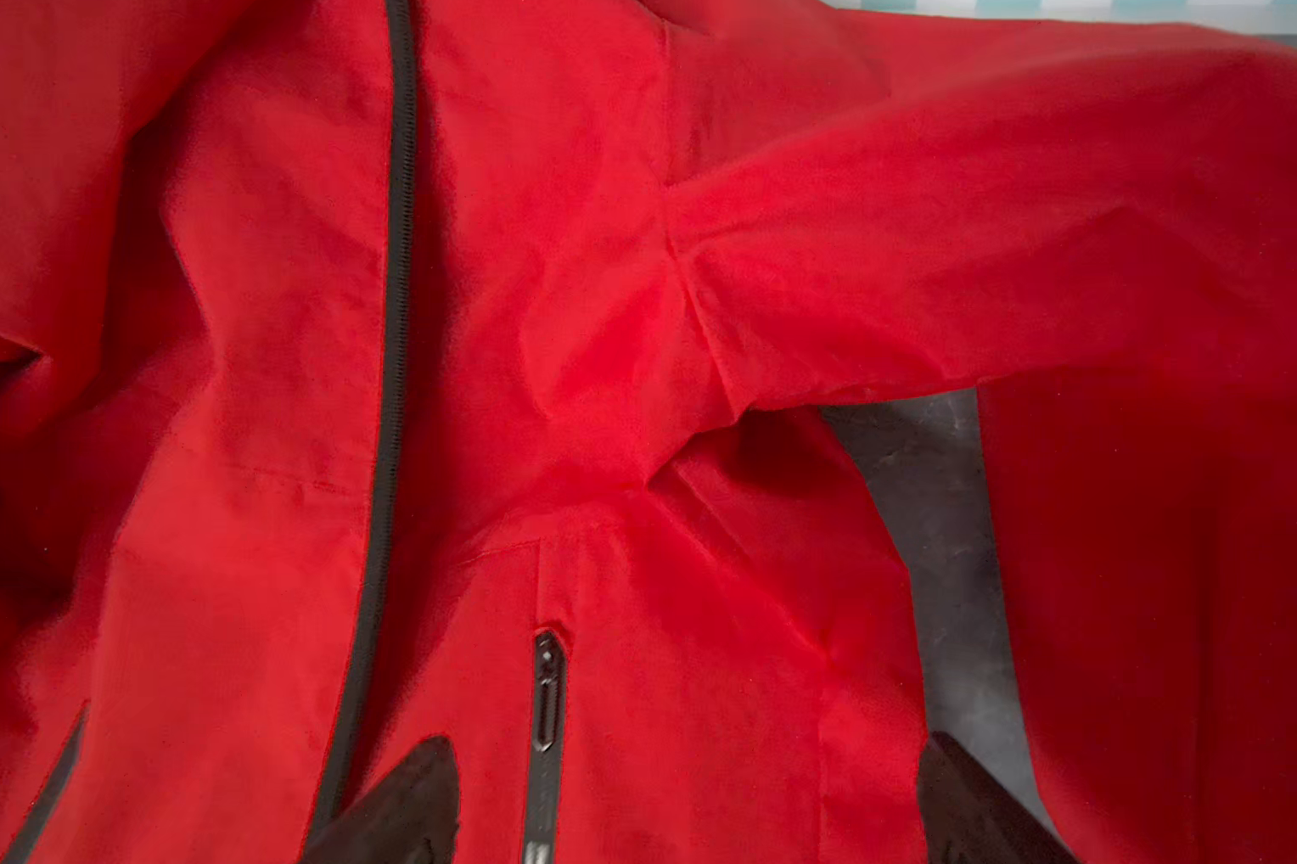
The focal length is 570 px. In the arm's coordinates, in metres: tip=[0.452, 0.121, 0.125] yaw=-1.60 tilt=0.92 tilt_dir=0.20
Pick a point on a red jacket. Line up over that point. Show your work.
Red jacket: pixel (755, 202)
Spot straight below the gripper: (776, 758)
Gap right in the image ≈ 0.015 m, ignoring height (the point only appears left of the landing spot because of the viewpoint)
Gap up in the image ≈ 0.121 m
Image right, in the arm's axes = (cos(yaw), sin(yaw)) = (cos(-1.60), sin(-1.60)) = (-0.029, -1.000)
Image up, in the arm's axes = (-sin(yaw), cos(yaw)) = (1.000, -0.029)
Move = gap right · image right + gap up · image up = 0.015 · (-0.029, -1.000) + 0.121 · (1.000, -0.029) = (0.121, -0.019) m
Goal = tip + move = (0.452, 0.121) + (0.121, -0.019) = (0.573, 0.102) m
Length of the move = √(0.121² + (-0.019)²) = 0.122 m
Already lined up (within 0.02 m)? 0.122 ≥ 0.02, so no
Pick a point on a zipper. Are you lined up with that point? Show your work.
Zipper: pixel (546, 644)
Spot straight below the gripper: (776, 758)
Gap right in the image ≈ -0.083 m
Gap up in the image ≈ 0.034 m
Image right, in the arm's axes = (cos(yaw), sin(yaw)) = (cos(-1.60), sin(-1.60)) = (-0.029, -1.000)
Image up, in the arm's axes = (-sin(yaw), cos(yaw)) = (1.000, -0.029)
Move = gap right · image right + gap up · image up = -0.083 · (-0.029, -1.000) + 0.034 · (1.000, -0.029) = (0.036, 0.082) m
Goal = tip + move = (0.452, 0.121) + (0.036, 0.082) = (0.488, 0.203) m
Length of the move = √(0.036² + 0.082²) = 0.090 m
Lined up (within 0.02 m)? 0.090 ≥ 0.02, so no
